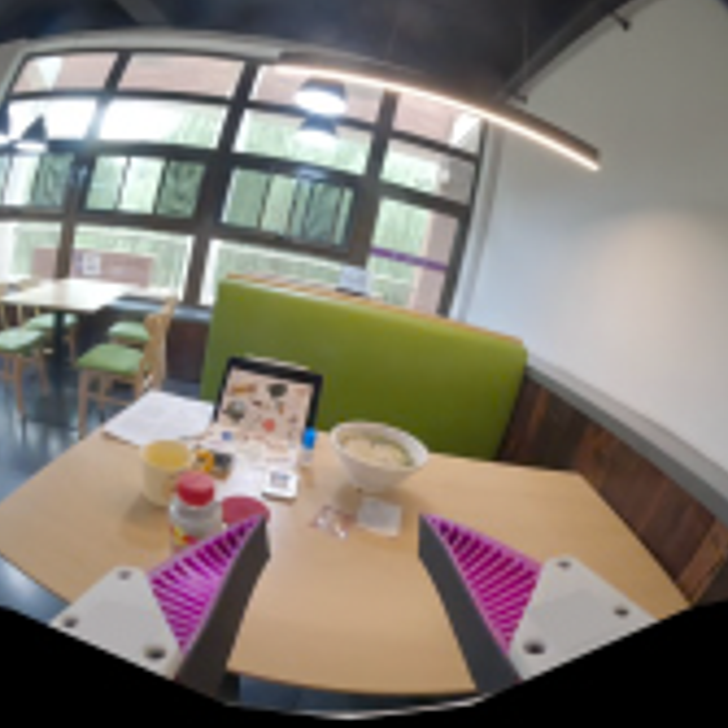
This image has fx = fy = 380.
Report the depth value at pixel <429, 220>. Measure in cm.
=> 322 centimetres
Could you estimate how far pixel <141, 324> is from the camera? Measure in cm.
=> 264 centimetres
So which is further, pixel <289, 481> or pixel <660, 433>?
=> Pixel <660, 433>
For the log: distance between pixel <346, 150> and pixel <289, 481>? Measure in cm.
=> 306 centimetres
